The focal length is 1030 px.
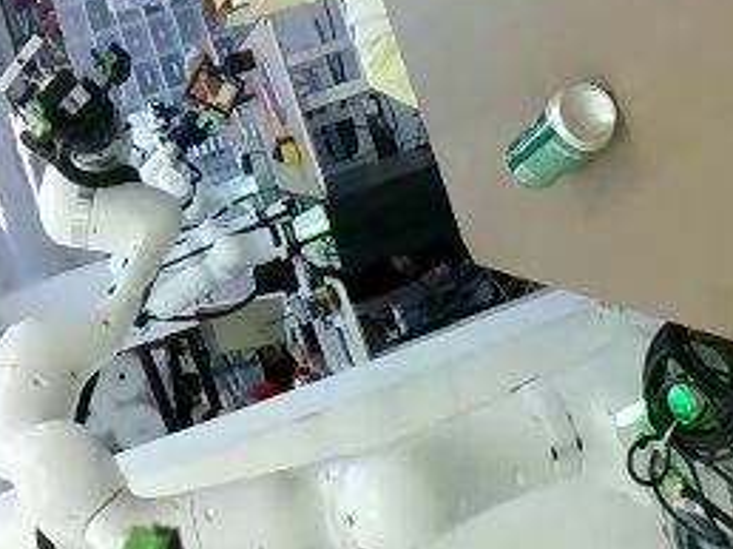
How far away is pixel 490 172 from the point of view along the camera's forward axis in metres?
1.00

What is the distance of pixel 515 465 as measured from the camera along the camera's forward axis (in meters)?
1.00

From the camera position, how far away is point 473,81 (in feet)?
3.14

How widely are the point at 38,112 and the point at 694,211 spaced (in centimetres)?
78.6

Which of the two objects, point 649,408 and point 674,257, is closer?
point 674,257

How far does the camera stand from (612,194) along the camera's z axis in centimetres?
76.3

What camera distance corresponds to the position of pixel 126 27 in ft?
17.56

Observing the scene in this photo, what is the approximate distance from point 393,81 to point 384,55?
46mm

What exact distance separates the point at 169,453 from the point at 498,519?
67.3 centimetres

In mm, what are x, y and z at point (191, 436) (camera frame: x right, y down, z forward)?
(-347, 323, 2013)

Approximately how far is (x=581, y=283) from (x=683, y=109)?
0.29m

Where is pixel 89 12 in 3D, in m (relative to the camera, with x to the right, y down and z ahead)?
(-1.501, -1.392, 5.296)

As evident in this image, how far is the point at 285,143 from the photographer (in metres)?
2.97

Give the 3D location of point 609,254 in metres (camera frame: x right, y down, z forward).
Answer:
(0.193, -0.015, 0.804)

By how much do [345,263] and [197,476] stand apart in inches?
43.64

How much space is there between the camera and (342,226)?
9.509 ft

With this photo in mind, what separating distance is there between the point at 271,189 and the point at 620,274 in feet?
8.45

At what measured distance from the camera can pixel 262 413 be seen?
203.6 cm

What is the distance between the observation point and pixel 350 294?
311.1 cm
